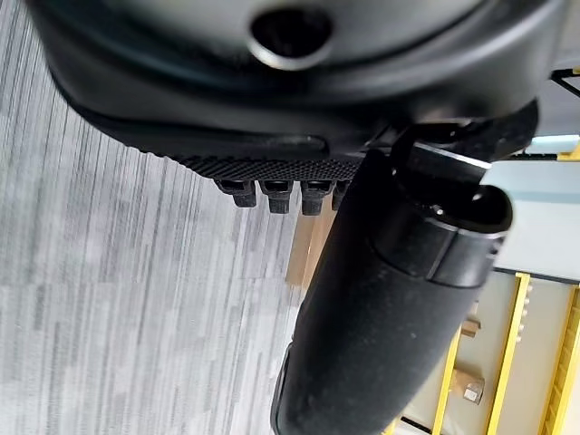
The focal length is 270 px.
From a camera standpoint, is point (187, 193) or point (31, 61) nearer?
point (31, 61)

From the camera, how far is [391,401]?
77 mm

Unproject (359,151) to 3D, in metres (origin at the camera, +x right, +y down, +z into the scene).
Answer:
(0.013, -0.018, 0.064)

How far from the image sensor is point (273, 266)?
1128 millimetres

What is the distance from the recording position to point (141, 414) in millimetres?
750

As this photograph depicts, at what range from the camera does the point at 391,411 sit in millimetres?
79

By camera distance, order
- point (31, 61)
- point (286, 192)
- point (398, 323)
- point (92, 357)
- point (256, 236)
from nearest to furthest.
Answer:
point (398, 323) < point (286, 192) < point (31, 61) < point (92, 357) < point (256, 236)

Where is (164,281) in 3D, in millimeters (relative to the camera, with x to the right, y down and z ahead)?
(-368, 140, 735)

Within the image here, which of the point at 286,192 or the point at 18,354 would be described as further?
the point at 18,354

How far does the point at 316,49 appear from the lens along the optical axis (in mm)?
44

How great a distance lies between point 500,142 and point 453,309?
38mm

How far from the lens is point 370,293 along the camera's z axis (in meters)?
0.066

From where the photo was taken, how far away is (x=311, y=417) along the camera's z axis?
0.086m

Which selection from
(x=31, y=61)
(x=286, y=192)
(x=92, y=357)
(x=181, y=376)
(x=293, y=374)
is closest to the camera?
(x=293, y=374)

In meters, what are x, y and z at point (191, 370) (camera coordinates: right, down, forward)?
(-0.346, 0.443, 0.862)

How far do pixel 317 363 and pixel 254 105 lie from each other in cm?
6.9

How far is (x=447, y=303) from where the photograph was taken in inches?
2.50

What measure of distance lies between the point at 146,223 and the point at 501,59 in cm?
74.6

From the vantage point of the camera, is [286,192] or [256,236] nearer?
[286,192]

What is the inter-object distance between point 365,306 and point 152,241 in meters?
0.734

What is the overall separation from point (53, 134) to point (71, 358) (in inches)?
17.99

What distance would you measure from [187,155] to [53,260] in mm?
639

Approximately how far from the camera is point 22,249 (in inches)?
19.06
